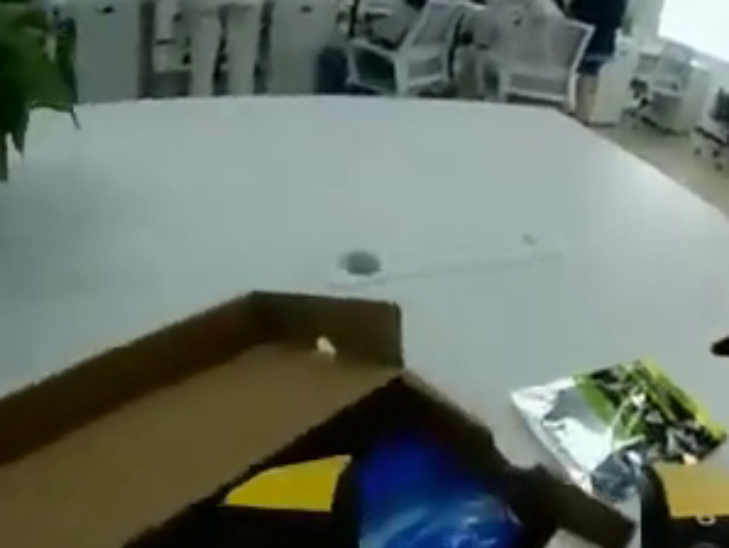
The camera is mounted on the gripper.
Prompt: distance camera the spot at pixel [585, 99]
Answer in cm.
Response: It's roughly 368.9 centimeters from the lens.

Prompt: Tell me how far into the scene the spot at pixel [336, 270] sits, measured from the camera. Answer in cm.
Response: 51.6 centimeters or so.

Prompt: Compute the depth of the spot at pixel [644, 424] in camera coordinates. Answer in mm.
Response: Depth: 363 millimeters.

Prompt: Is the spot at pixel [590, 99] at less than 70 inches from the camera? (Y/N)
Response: N

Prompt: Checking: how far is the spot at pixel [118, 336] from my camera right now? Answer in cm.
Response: Approximately 40.3 centimeters.

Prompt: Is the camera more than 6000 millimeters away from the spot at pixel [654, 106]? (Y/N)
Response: N

